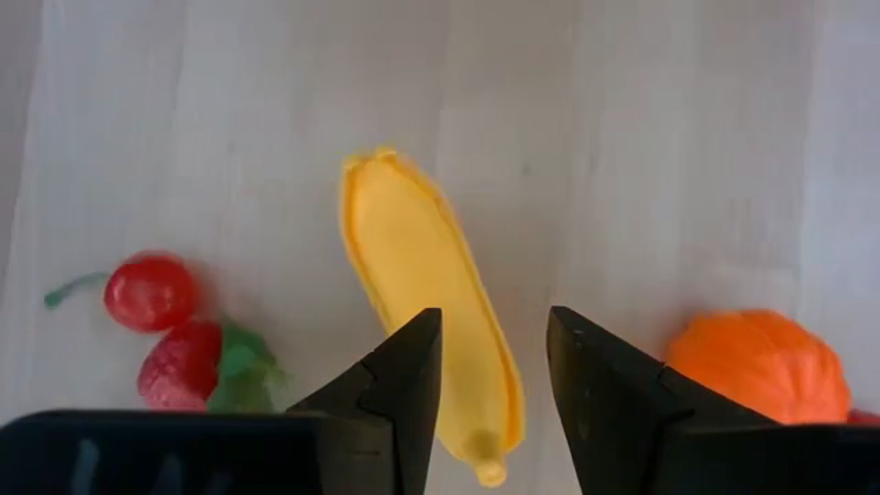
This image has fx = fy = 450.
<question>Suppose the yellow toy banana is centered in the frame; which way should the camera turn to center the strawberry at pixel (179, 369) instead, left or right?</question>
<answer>left</answer>
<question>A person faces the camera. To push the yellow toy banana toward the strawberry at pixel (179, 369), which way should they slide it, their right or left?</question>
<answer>right</answer>
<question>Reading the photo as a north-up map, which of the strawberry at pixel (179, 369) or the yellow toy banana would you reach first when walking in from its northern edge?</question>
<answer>the yellow toy banana</answer>
